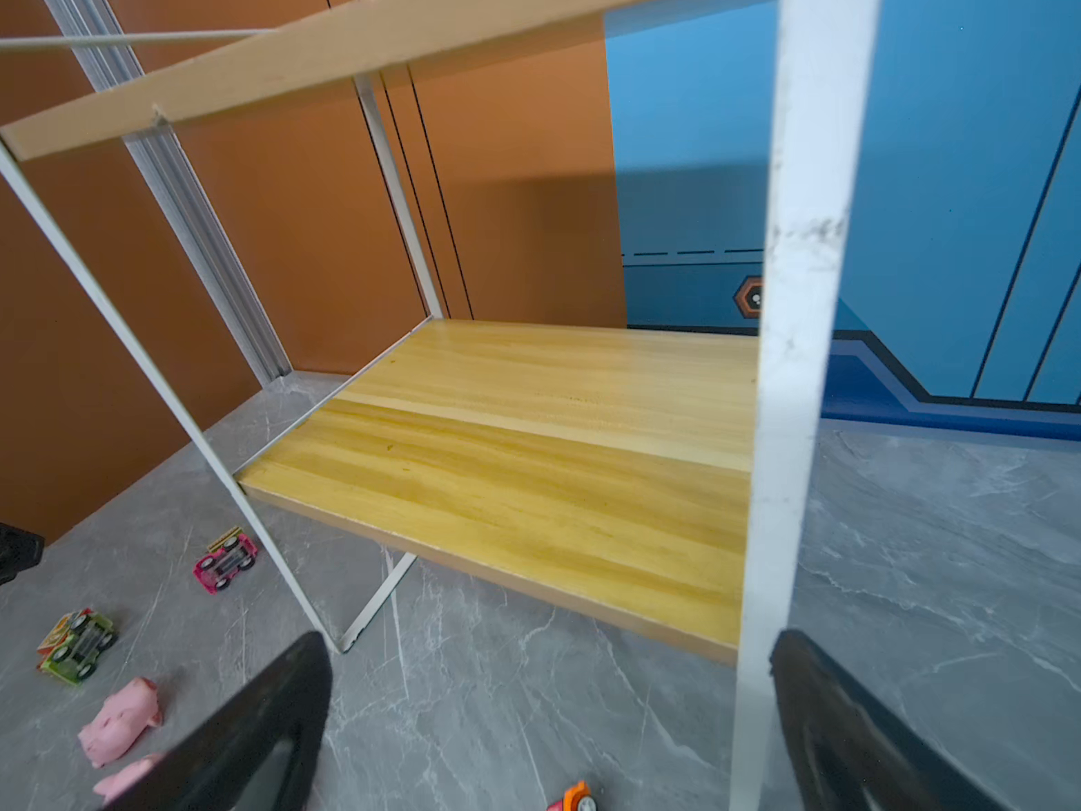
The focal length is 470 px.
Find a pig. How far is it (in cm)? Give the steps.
Pixel: (131, 710)
Edges: (104, 701), (135, 739)
Span in the image = √((135 − 104)² + (739 − 701)²) = 49 px
Real span ≈ 3.3 cm
Distance = focal length × real span ÷ span in the image = 470 × 3.3 ÷ 49 = 31.7 cm
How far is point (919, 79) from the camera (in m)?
0.34
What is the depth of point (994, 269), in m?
0.38
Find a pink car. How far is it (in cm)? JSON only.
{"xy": [232, 555], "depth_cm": 42.5}
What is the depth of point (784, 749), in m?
0.26
